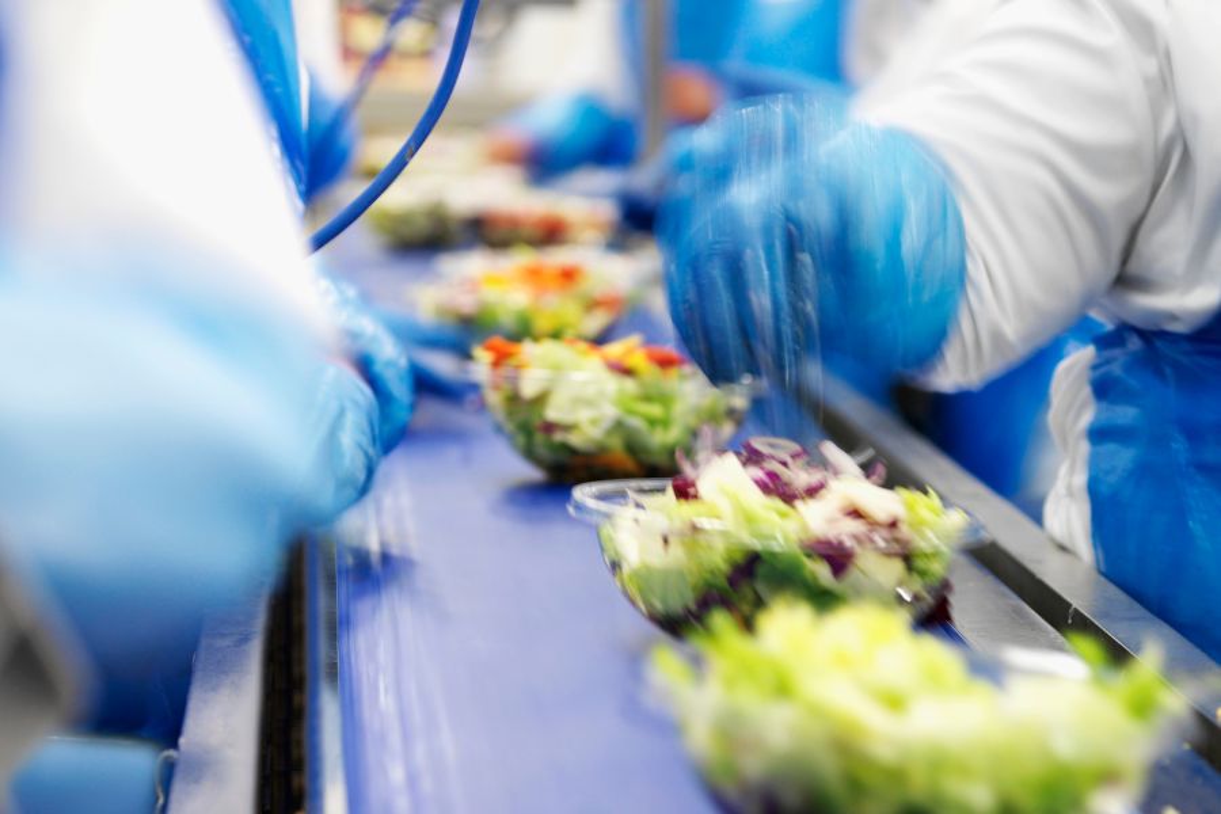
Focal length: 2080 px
### How long is the clear plastic bowl at pixel x=740, y=565, as best you can tell?
(a) 0.08 meters
(b) 0.16 meters
b

### Measure longest side of the plastic salad container at pixel x=771, y=536.
(a) 0.33 meters
(b) 1.25 meters
(c) 0.17 meters
(d) 0.64 meters
c

